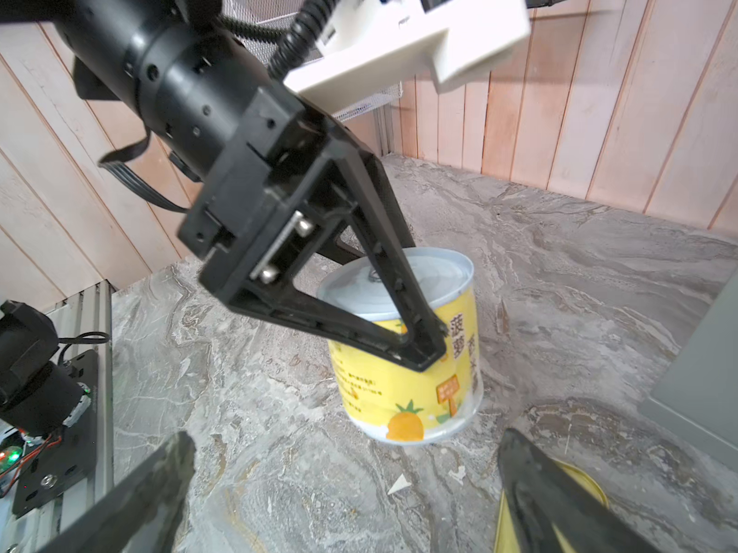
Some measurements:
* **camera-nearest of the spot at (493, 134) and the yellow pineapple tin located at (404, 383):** The yellow pineapple tin located at (404, 383)
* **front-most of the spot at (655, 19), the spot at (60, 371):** The spot at (60, 371)
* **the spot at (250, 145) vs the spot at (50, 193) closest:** The spot at (250, 145)
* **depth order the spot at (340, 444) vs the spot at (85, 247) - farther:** The spot at (85, 247)
